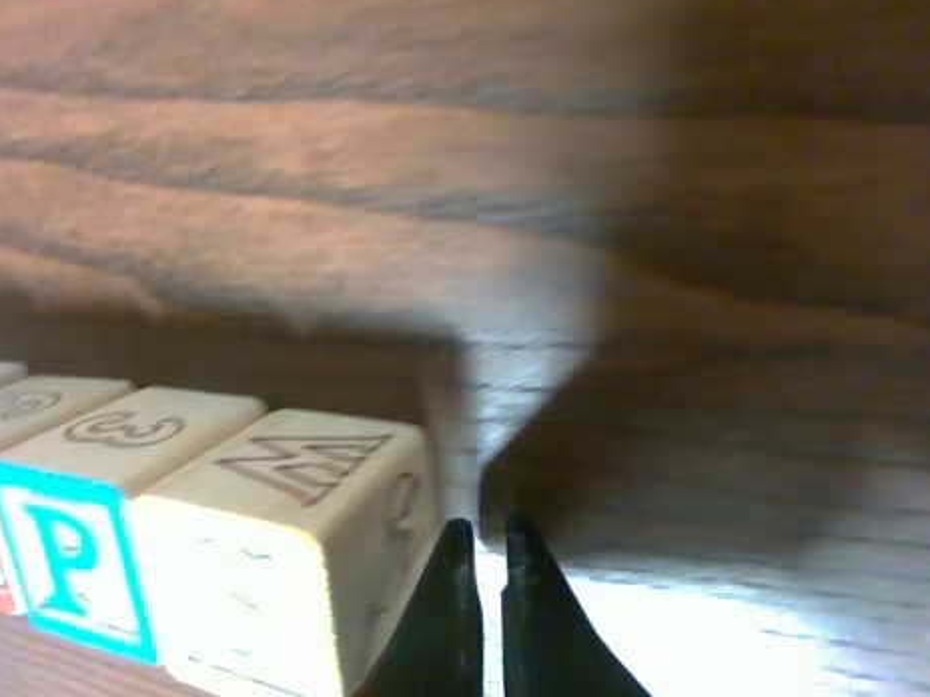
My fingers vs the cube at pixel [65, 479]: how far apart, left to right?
left 2.2 in
